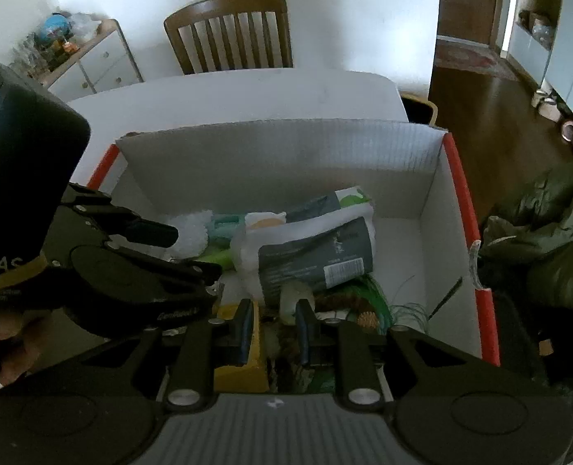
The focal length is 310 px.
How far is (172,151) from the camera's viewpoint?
24.2 centimetres

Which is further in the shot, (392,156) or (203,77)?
(203,77)

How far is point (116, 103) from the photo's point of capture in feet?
1.659

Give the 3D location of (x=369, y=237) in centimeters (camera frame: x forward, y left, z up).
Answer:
(24.0, -6.6, -0.4)

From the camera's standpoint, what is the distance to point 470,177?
1.252 m

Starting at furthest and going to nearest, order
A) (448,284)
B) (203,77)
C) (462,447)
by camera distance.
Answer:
1. (203,77)
2. (448,284)
3. (462,447)

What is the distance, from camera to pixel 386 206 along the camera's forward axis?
0.876 ft

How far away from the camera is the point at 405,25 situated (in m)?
0.886

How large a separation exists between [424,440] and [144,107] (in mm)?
570

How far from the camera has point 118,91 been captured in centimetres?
53.8

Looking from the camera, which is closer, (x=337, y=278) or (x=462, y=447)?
(x=462, y=447)

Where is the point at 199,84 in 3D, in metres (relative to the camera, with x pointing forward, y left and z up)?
(0.481, 0.150, 0.261)

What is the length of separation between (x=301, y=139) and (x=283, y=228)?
0.222 feet

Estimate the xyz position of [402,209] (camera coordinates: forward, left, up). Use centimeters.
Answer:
(26.7, -10.5, 2.1)

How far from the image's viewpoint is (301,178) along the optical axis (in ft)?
0.838

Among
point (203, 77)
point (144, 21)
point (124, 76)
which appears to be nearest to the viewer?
point (203, 77)

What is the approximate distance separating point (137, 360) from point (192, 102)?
1.533ft

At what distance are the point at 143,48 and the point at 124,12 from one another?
0.668 ft

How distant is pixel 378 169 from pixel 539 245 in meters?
0.413

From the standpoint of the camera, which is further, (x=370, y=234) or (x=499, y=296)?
(x=499, y=296)

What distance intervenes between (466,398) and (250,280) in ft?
0.621

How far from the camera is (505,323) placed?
15.13 inches

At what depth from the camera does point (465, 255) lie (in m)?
0.154
